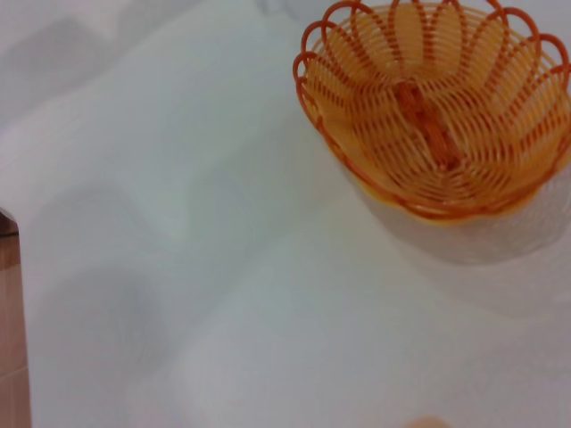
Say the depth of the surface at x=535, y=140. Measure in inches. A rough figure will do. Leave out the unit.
11
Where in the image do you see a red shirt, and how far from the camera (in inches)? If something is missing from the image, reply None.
None
